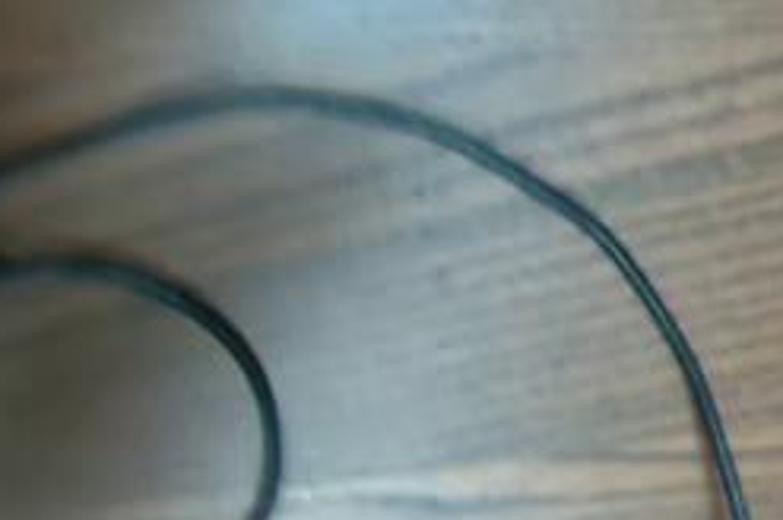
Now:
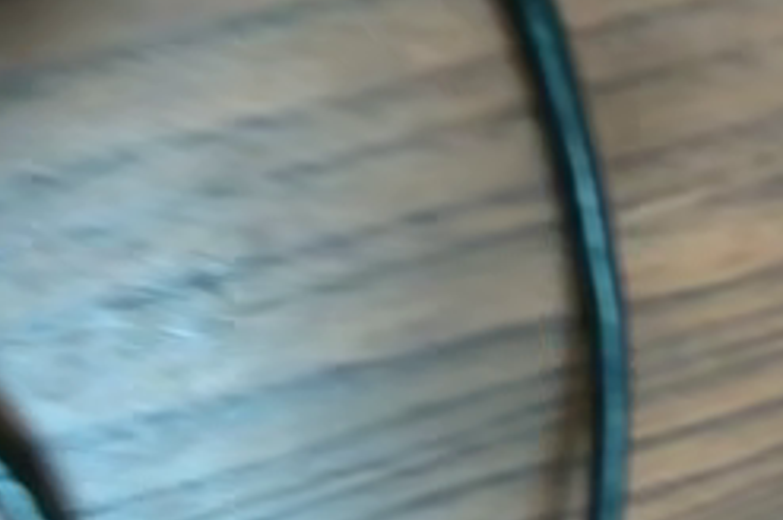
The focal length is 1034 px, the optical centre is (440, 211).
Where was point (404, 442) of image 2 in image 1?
out of view
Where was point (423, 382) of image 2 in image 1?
out of view
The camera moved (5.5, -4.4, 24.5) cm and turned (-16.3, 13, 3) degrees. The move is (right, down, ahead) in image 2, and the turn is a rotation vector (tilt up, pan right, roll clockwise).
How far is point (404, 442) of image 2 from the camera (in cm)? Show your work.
Same point in image 1: out of view, so can't triangulate
Estimated depth ~ 11.5 cm
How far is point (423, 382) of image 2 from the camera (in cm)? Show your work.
Same point in image 1: out of view, so can't triangulate
Estimated depth ~ 11.3 cm
